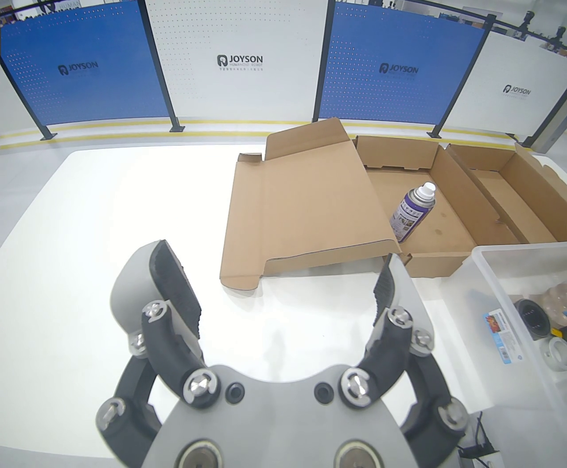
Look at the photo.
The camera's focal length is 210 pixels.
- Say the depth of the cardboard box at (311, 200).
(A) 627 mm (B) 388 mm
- B
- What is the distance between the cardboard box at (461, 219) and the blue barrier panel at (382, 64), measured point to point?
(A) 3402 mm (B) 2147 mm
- B
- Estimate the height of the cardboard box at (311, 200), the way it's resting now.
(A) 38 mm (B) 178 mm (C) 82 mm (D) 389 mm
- C
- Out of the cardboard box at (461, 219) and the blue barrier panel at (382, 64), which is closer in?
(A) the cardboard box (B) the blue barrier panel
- A
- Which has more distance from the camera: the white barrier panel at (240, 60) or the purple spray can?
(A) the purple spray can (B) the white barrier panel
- B
